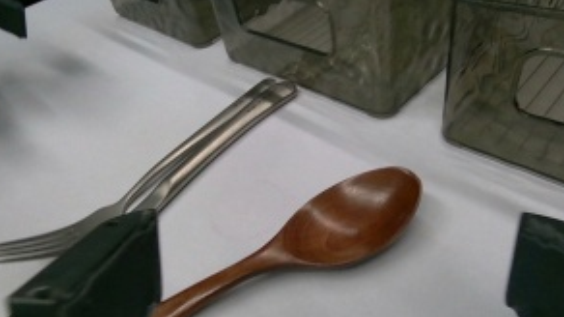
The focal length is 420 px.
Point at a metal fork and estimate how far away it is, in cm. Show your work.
Position in the image: (172, 172)
Opposite edges: (19, 260), (294, 96)
Apparent span = √((294 − 19)² + (260 − 96)²) = 320 px
True span ≈ 18.1 cm
Depth = focal length × true span ÷ apparent span = 420 × 18.1 ÷ 320 = 23.8 cm
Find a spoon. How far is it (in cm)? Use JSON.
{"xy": [346, 225], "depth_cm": 17.5}
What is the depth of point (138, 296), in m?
0.080
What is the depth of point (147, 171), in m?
0.247
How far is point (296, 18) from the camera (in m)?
0.337
